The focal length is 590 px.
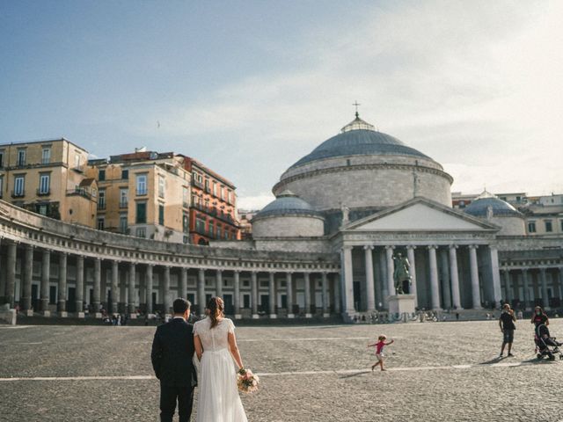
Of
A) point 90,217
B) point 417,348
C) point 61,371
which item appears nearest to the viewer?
point 61,371

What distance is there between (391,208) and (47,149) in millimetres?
36737

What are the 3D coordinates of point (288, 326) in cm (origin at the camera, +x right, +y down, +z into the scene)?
(62, 960, 4919)

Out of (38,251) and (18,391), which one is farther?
(38,251)

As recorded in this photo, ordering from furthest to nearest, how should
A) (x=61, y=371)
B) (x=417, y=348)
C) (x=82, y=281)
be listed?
(x=82, y=281) → (x=417, y=348) → (x=61, y=371)

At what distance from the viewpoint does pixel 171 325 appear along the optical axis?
8836mm

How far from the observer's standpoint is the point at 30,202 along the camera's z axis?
58.4 m

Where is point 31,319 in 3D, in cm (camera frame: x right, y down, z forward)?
(-1639, 712, 3881)

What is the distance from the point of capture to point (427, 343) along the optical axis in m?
24.8

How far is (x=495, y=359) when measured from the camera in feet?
62.2

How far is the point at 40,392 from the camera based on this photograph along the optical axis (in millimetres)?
13062

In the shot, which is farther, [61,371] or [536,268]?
[536,268]

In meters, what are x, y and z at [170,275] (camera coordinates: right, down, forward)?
(-11.91, 6.92, 63.41)

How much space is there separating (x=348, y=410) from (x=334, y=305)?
60.0m

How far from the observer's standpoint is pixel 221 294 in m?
65.4

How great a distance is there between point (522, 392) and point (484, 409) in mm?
2146

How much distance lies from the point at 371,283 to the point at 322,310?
25.7 ft

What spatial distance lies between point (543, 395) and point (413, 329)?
24593mm

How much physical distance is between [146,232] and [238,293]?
12.0 meters

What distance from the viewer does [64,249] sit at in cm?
4622

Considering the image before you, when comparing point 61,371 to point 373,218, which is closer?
point 61,371

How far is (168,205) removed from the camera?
6731 cm

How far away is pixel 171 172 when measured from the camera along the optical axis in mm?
68875
